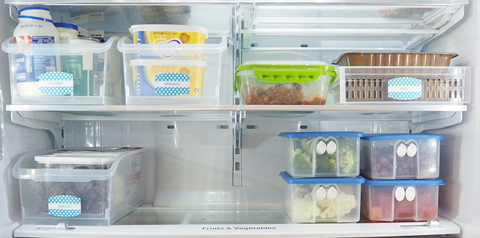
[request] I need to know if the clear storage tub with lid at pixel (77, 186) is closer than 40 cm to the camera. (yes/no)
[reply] no
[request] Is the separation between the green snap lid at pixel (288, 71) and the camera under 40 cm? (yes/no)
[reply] no
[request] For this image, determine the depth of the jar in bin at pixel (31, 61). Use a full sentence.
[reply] The distance between the lens and the jar in bin at pixel (31, 61) is 83.3 cm.
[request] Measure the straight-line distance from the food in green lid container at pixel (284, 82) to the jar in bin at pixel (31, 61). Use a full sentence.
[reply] The food in green lid container at pixel (284, 82) and the jar in bin at pixel (31, 61) are 45.8 cm apart.
